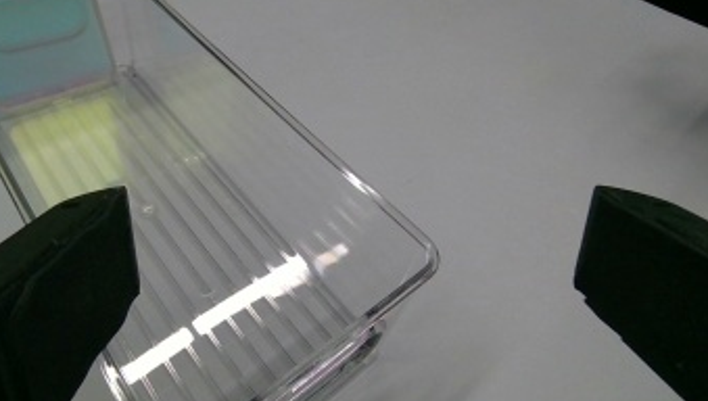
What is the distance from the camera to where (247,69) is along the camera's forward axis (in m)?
0.32

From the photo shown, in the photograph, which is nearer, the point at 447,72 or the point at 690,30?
the point at 447,72

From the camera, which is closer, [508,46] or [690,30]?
[508,46]

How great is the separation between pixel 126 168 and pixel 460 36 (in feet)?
1.00

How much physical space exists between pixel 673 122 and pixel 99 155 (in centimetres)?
42.2

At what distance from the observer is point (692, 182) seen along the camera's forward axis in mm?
326

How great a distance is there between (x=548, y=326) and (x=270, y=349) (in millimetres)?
134

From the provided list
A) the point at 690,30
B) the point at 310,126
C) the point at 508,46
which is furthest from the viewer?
the point at 690,30

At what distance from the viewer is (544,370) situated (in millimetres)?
208

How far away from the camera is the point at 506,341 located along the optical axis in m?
0.21

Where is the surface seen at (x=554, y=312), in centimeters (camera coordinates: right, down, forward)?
(9.9, 5.6, 23.0)

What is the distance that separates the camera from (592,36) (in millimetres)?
463

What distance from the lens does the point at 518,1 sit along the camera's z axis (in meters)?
0.49

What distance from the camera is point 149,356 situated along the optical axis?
0.17 m

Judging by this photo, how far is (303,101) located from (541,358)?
0.672ft

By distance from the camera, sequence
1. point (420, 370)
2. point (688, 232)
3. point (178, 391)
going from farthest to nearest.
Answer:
point (420, 370), point (178, 391), point (688, 232)

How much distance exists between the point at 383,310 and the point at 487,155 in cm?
19.7

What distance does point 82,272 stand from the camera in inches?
2.74

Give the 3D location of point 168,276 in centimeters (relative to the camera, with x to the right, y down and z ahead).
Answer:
(-8.4, 3.4, 19.8)

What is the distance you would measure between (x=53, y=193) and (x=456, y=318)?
8.12 inches

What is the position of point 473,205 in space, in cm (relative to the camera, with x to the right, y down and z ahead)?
(6.9, 0.3, 26.9)

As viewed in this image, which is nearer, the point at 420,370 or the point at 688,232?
the point at 688,232

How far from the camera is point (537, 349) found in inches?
8.42
